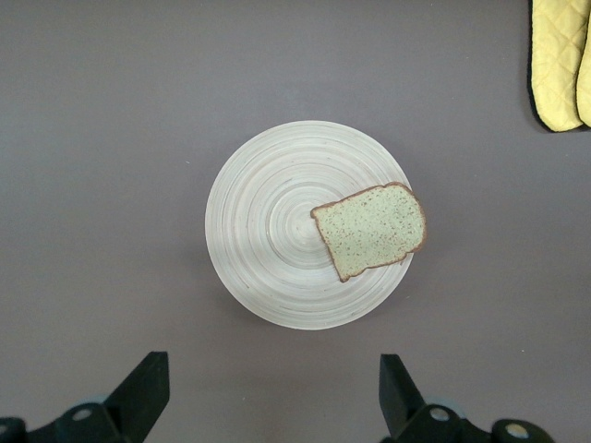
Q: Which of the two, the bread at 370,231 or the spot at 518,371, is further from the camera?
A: spot at 518,371
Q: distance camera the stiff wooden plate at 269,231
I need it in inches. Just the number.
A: 21.0
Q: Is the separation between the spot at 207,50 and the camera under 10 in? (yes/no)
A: no
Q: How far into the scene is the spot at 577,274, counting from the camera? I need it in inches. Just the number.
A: 21.5
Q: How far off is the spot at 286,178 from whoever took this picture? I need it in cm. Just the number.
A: 51.6
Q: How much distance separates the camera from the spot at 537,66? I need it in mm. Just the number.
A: 492
